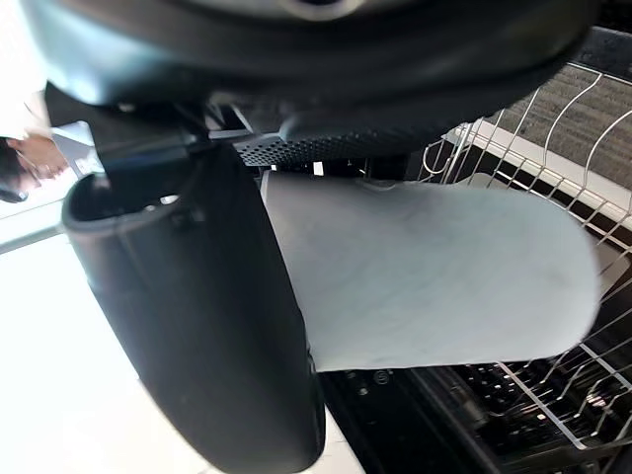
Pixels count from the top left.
Query: I need the actual distance from the cup at pixel 434,277 to the spot at pixel 133,173, not the on-screen one. (Unit: cm) Digits only.
Result: 7.5
Query: Depth estimate for the cup at pixel 434,277, please. (Unit: cm) Digits only.
Result: 8.4
Query: Is the spot at pixel 133,173 less than 2 cm from the camera? Yes or no?
Result: No
Query: Along the viewing direction, how far away is the spot at pixel 78,206, in cm? Digits only.
Result: 4.6
Query: Is the spot at pixel 206,366 at a shallower depth than the spot at pixel 356,360? Yes or no?
Result: Yes
